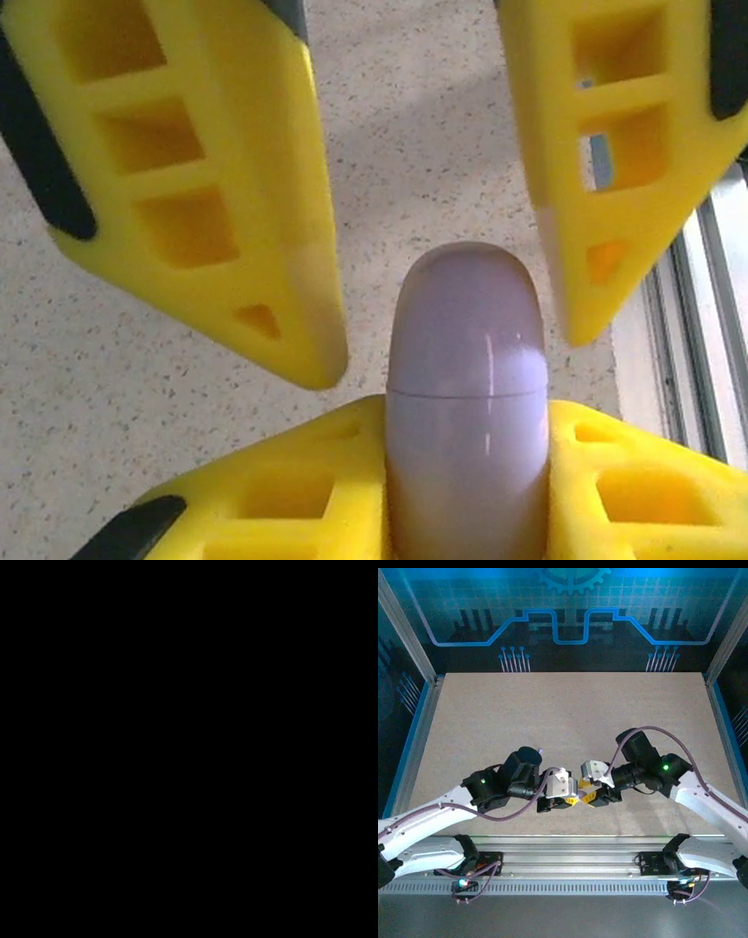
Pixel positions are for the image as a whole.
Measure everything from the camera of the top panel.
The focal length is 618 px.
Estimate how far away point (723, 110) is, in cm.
7.0
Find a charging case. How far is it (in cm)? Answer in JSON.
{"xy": [465, 449], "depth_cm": 6.5}
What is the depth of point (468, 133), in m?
0.380
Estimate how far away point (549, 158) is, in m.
0.070
